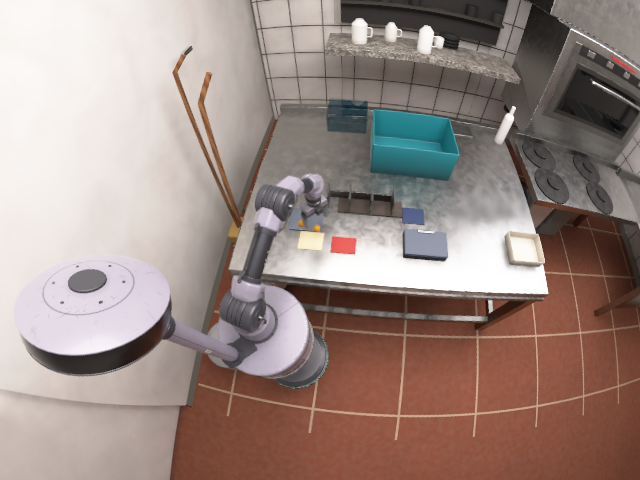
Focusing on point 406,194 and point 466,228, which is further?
point 406,194

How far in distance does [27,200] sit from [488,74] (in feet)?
9.17

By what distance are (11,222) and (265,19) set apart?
2618 mm

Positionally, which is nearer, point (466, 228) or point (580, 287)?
point (466, 228)

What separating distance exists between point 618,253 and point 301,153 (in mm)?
3790

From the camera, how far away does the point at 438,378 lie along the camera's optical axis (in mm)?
1775

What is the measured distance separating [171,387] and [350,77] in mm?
3176

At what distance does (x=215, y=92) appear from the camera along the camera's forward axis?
1861 mm

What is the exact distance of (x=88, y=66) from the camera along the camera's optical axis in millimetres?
741

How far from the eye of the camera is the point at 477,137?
1.75 m

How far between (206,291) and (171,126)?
4.171 feet

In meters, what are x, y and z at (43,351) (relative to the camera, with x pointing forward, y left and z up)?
(0.207, 0.331, -0.133)

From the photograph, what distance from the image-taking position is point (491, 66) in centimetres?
167.5

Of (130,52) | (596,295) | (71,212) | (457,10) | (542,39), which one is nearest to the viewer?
(71,212)

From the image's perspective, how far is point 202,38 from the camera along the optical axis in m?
1.50

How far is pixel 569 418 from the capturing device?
1.41 meters

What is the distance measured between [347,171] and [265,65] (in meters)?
1.89

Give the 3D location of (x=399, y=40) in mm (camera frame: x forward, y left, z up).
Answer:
(1858, -645, 1617)

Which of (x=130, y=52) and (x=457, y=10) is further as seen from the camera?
(x=457, y=10)

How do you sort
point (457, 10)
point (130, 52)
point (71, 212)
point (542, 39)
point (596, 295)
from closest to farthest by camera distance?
point (71, 212) → point (130, 52) → point (542, 39) → point (457, 10) → point (596, 295)

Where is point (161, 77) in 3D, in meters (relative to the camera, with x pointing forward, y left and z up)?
(1.234, 0.880, 0.902)

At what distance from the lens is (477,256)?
4.284 ft

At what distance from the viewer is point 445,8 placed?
167.6 cm
